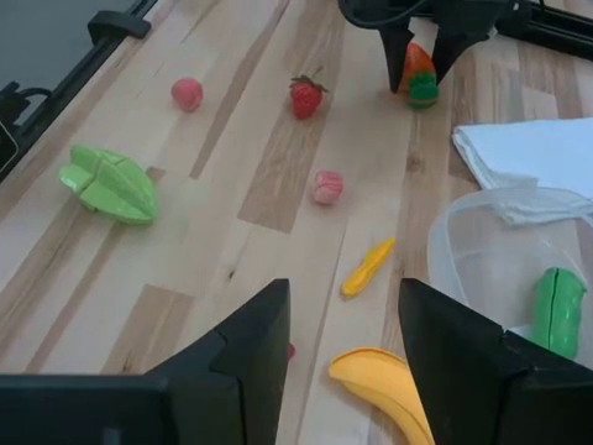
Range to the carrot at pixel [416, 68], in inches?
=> In this image, the depth of the carrot at pixel [416, 68] is roughly 16.8 inches.
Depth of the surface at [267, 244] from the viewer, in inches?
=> The surface at [267, 244] has a depth from the camera of 12.7 inches.
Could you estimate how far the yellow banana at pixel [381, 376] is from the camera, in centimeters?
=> In camera coordinates, the yellow banana at pixel [381, 376] has a depth of 25.3 centimeters.
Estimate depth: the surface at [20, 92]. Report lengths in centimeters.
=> Measured from the camera, the surface at [20, 92] is 33.3 centimeters away.
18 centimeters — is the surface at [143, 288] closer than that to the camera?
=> No
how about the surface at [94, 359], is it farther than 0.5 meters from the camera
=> No
